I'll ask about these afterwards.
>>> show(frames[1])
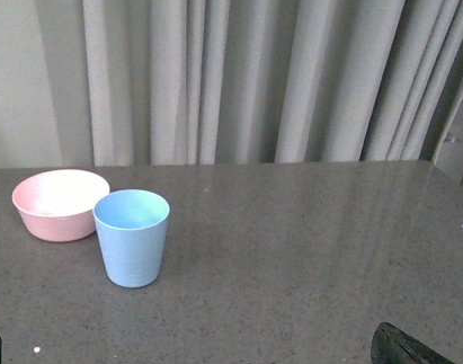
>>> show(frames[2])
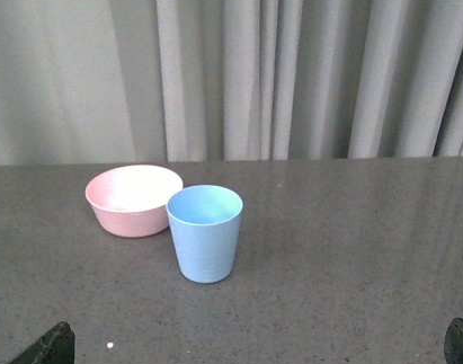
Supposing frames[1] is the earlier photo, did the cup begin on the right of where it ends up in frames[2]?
no
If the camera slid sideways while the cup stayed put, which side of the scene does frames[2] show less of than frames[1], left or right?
right
